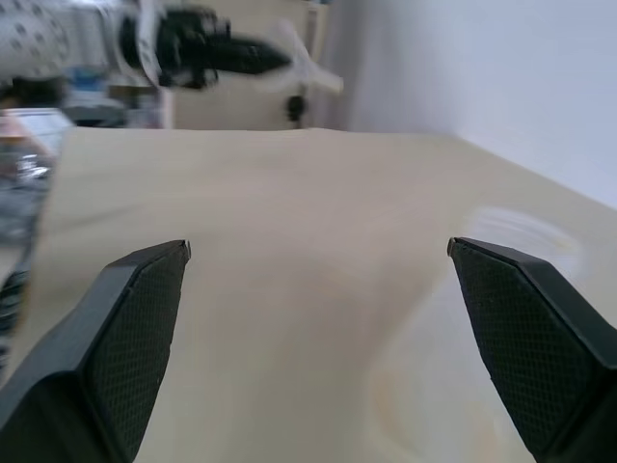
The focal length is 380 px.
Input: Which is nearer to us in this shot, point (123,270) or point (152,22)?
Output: Point (123,270)
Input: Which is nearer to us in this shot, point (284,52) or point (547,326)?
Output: Point (547,326)
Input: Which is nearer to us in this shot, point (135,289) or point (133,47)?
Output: Point (135,289)
